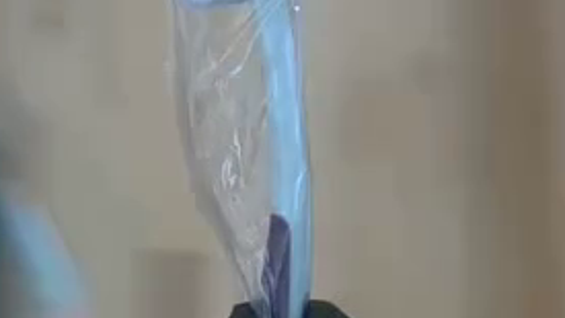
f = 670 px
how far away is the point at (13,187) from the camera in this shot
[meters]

0.274

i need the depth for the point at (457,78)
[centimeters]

26.2

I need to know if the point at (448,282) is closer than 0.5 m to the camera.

yes

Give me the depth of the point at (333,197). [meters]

0.256

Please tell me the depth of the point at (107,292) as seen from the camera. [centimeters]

25.7

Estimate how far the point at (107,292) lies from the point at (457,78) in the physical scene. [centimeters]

15.9

